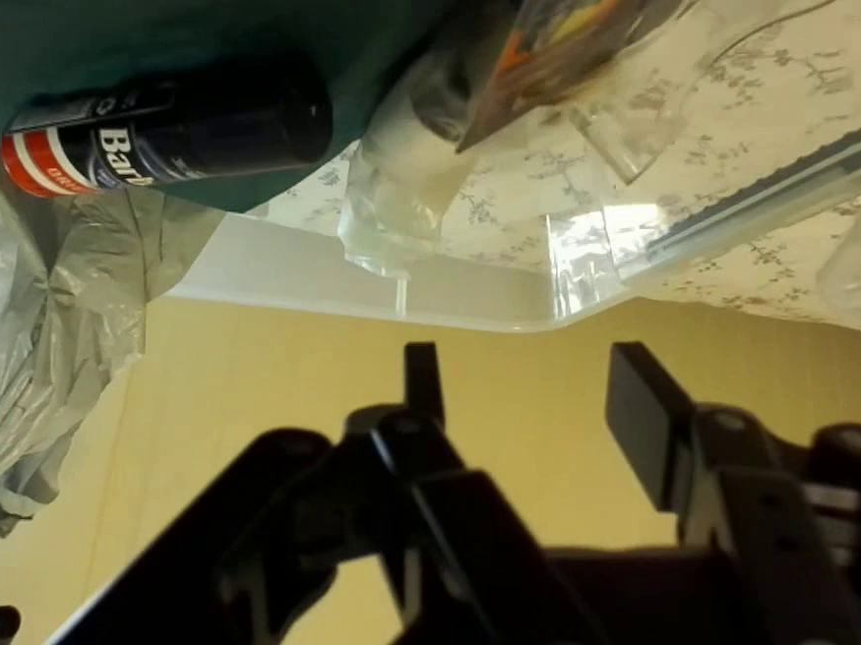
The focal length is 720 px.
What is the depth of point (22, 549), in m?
0.876
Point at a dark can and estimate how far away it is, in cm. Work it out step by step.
Position in the image: (169, 129)
Edge pixels: (159, 73), (172, 183)
Size in pixels = sqrt((172 - 159)^2 + (183 - 73)^2) = 111 px
Physical size ≈ 3.7 cm
Depth = focal length * physical size / size in pixels = 720 * 3.7 / 111 = 24.0 cm
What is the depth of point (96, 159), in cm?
25.5
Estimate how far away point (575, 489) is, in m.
1.096
